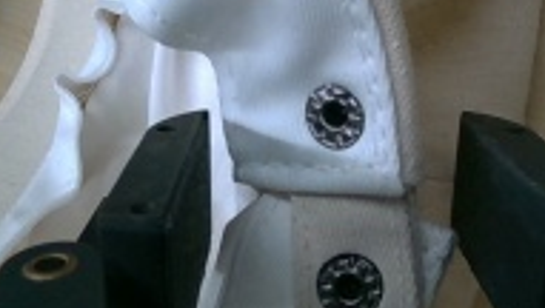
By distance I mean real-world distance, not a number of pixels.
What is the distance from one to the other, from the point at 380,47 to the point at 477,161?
26 mm

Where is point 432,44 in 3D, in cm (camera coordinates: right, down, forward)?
(3.0, -2.1, 11.6)

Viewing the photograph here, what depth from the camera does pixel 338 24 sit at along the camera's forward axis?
0.079 m

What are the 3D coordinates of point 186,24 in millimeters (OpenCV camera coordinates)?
(-12, -19, 88)

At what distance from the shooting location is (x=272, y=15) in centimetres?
8.3

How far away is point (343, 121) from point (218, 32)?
0.87 inches

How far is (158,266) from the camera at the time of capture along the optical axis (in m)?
0.076

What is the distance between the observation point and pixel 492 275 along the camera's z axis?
9.0 cm

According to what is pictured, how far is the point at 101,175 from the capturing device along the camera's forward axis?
243 mm

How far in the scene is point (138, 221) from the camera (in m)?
0.074

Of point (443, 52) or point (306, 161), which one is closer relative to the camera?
point (306, 161)

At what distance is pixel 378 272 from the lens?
83mm

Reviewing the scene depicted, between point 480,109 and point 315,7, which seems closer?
point 315,7

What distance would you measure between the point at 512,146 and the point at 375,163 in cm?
2.2

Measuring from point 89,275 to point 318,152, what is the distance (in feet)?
0.120

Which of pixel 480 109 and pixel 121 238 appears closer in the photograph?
pixel 121 238

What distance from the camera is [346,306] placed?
0.270 feet

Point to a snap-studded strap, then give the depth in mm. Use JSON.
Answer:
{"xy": [343, 278], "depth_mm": 84}
